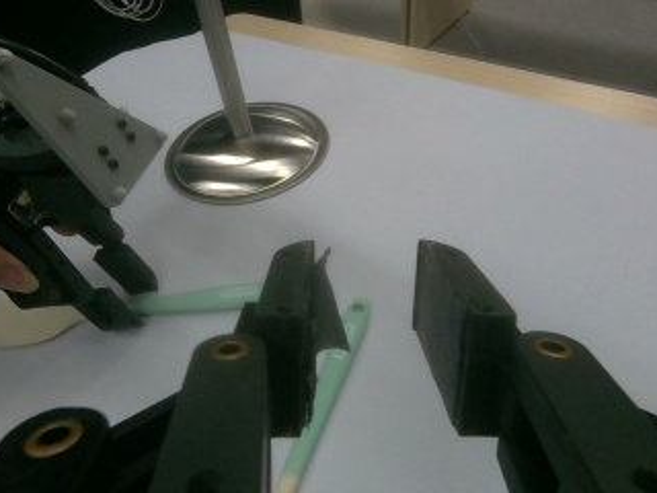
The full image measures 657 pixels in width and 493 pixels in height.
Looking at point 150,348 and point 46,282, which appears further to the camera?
point 150,348

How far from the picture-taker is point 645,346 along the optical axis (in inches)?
9.56

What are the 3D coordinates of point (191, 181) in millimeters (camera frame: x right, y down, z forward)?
(-114, -54, 371)

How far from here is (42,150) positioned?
0.18 metres

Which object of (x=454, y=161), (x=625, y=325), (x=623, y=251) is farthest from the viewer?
(x=454, y=161)

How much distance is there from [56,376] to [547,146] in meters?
0.39

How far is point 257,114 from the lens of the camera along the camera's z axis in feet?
1.39

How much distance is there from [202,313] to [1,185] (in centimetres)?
13.3

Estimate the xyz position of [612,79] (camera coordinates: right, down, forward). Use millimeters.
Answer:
(1038, -611, 1624)

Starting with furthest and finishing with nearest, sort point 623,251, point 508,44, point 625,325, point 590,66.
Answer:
1. point 508,44
2. point 590,66
3. point 623,251
4. point 625,325

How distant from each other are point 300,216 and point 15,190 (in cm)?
18.3

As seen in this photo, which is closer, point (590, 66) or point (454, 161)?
point (454, 161)

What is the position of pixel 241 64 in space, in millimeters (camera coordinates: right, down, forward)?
(-100, -209, 511)

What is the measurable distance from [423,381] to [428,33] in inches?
77.96

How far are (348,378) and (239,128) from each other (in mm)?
236

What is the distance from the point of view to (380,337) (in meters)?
0.26

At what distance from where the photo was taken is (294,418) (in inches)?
2.99

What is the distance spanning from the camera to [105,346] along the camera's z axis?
0.28 m

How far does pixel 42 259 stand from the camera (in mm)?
226

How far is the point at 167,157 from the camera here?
39.8 centimetres

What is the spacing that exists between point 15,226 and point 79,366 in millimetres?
103

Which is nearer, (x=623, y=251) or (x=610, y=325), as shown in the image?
(x=610, y=325)

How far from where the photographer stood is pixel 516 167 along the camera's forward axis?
35.1 centimetres
